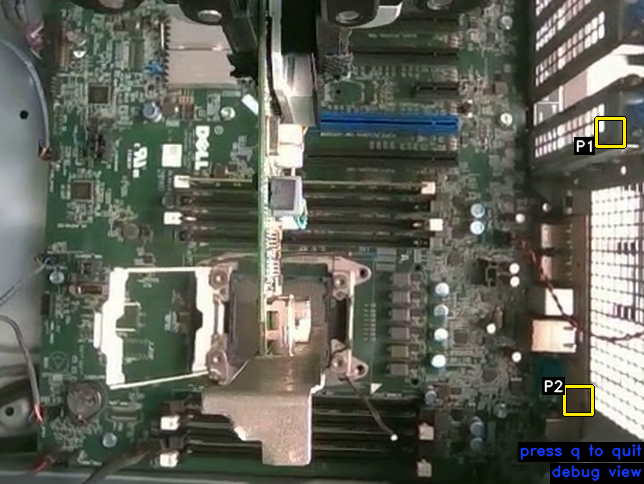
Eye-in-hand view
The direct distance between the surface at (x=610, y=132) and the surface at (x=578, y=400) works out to one hundred fifty millimetres.
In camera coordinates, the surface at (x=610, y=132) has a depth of two hundred twenty-seven millimetres.
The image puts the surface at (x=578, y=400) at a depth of three hundred one millimetres.
